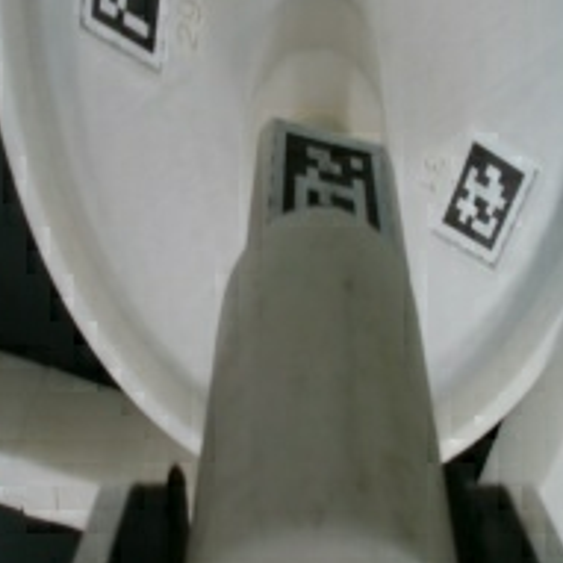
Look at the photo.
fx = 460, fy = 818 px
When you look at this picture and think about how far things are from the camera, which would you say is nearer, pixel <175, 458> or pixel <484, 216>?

pixel <484, 216>

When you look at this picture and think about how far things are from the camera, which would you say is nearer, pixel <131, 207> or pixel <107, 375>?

pixel <131, 207>

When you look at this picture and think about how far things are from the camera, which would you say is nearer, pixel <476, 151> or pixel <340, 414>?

pixel <340, 414>

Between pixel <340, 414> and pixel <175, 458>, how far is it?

6.0 inches

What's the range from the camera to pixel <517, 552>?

3.0 inches

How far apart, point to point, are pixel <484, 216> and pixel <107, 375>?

6.4 inches

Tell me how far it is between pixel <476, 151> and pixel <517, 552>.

4.0 inches

